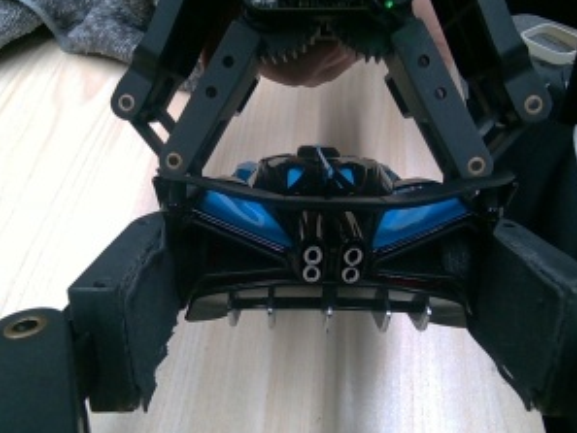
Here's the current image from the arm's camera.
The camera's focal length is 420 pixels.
The 3D distance between the car at (325,228) and point (484,53) comes to 7.1 centimeters.
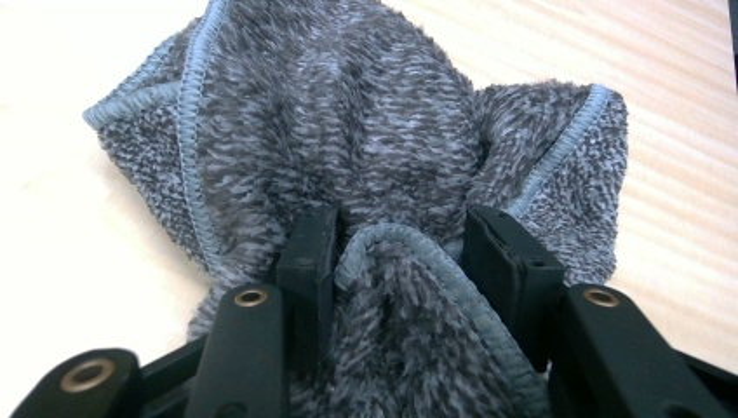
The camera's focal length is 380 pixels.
The 3D distance between point (387,345) and the cloth at (364,131) comes to 5.9 centimeters.
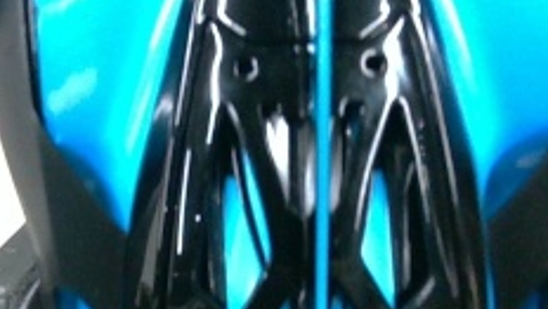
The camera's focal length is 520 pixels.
The 3D distance between the car at (310,211) and point (34,293) comes to 3.9 centimeters.
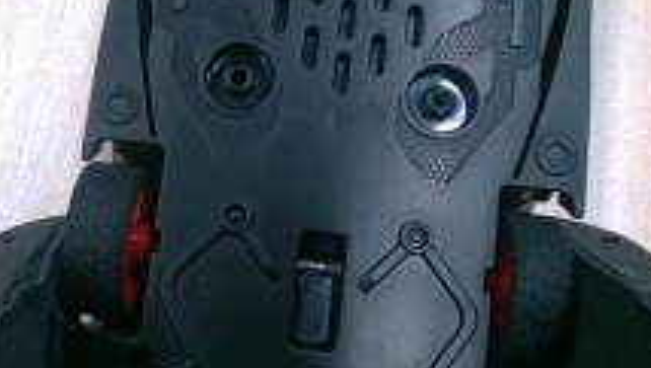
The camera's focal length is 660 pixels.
The 3D distance between the black plastic toy car at (348,150) and point (512,28) comes to 2.7 centimeters.
